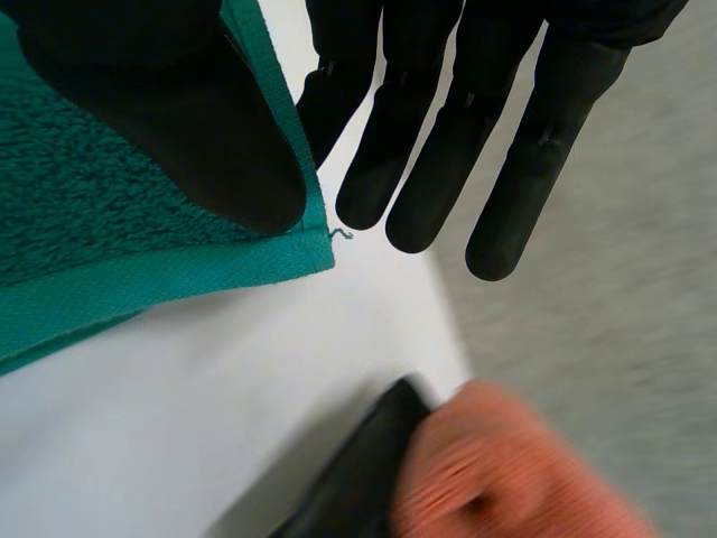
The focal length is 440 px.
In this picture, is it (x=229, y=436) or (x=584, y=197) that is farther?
(x=584, y=197)

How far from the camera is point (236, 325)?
0.828ft

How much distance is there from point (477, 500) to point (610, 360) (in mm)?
459

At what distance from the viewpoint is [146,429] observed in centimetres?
19.3

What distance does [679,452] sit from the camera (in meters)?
0.53

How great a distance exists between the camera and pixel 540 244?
1.764 feet

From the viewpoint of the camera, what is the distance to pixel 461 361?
618 mm

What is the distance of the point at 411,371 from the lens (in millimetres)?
453

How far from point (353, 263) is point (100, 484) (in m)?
0.26

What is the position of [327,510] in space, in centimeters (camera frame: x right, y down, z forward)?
(-1.2, 10.5, 18.9)

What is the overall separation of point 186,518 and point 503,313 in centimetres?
47.3

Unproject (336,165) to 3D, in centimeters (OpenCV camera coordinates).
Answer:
(-1.7, -9.5, 41.8)

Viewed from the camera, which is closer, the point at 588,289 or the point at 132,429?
the point at 132,429

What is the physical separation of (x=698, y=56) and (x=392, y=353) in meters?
0.41

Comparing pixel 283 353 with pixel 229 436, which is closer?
pixel 229 436

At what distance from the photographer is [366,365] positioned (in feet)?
1.23

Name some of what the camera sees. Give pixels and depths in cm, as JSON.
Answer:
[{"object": "orange cloth", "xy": [504, 476], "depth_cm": 16.2}]

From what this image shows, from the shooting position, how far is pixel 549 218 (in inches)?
20.59
